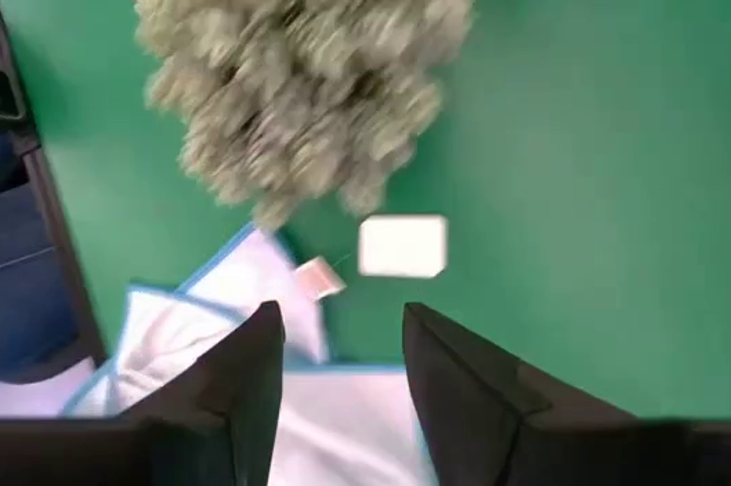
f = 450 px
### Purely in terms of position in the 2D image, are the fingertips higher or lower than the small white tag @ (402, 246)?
lower

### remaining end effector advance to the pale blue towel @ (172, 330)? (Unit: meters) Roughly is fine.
approx. 0.20 m

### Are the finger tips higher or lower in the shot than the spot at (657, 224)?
lower

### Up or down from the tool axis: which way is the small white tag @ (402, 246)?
down

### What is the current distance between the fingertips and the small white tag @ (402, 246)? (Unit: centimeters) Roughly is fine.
approx. 19 cm

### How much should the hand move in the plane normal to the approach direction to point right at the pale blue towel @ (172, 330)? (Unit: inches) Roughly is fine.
left 4 in, down 5 in

